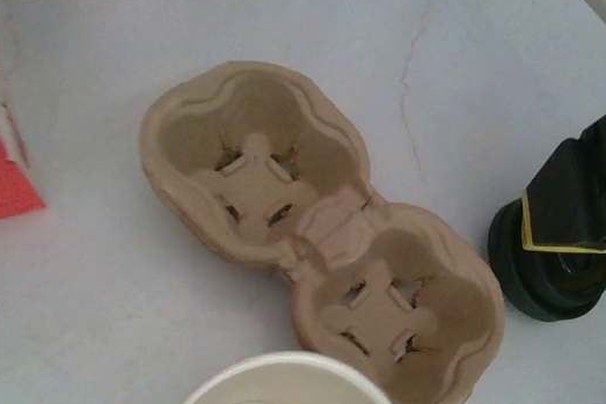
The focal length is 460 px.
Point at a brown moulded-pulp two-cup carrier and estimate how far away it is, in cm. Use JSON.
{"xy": [256, 161], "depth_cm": 27.7}
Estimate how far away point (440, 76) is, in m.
0.372
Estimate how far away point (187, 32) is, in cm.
30.7
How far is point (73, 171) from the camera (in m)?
0.256
